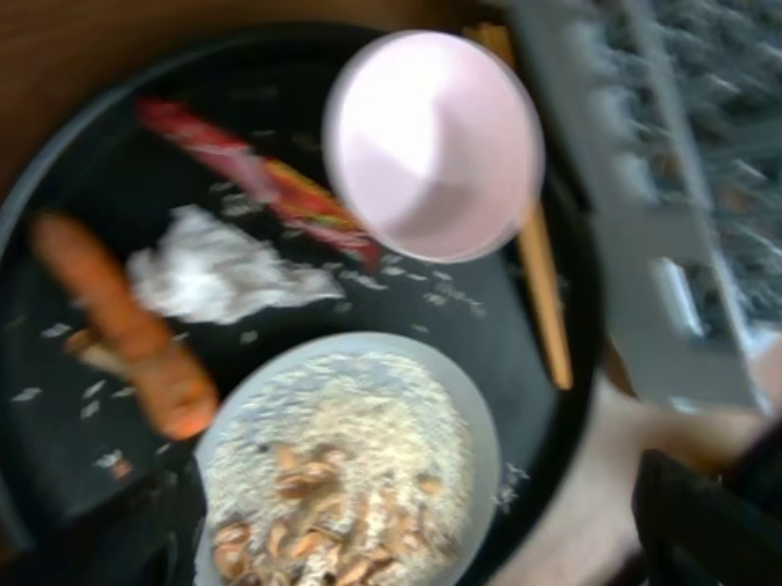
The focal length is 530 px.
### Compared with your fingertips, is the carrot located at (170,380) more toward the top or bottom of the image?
top

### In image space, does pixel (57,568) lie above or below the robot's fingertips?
below

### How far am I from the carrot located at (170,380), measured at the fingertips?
0.199 meters

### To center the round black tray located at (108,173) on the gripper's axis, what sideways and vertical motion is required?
0.155 meters to the left / 0.012 meters up

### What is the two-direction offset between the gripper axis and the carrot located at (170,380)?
0.121 meters to the left / 0.077 meters down

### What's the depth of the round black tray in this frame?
0.259 meters

